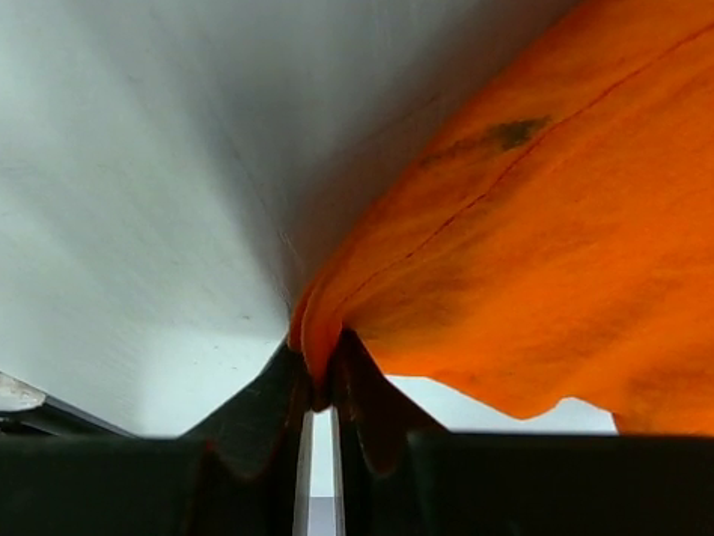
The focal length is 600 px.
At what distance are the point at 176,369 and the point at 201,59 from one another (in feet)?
0.42

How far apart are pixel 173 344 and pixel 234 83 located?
0.10 meters

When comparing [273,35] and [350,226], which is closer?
[273,35]

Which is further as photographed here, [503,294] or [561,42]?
[503,294]

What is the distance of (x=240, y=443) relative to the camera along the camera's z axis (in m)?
0.07

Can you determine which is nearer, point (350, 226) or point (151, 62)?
point (151, 62)

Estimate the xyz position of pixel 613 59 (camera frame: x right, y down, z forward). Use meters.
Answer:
(0.030, -0.024, 0.070)

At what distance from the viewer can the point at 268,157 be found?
8.2 cm

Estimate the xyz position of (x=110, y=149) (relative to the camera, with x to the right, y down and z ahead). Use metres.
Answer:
(-0.034, -0.016, 0.079)

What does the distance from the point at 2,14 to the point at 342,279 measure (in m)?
0.07

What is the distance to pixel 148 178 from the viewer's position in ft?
0.28

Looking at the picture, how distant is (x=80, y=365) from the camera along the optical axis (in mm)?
169

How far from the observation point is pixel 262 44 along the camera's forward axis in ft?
0.21

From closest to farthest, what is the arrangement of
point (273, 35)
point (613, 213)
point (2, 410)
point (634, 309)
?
1. point (273, 35)
2. point (613, 213)
3. point (634, 309)
4. point (2, 410)

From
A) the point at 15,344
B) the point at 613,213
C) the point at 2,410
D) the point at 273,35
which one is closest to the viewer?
the point at 273,35

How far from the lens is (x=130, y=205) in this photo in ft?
0.30

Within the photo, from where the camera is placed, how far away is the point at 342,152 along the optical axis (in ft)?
0.27

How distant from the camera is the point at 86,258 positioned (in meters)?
0.11

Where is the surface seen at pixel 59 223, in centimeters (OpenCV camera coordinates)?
(-5.0, -0.7, 9.6)

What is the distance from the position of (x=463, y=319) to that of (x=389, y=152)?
0.170 ft

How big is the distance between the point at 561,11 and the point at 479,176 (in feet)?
0.10

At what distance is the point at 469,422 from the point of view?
8.80 inches
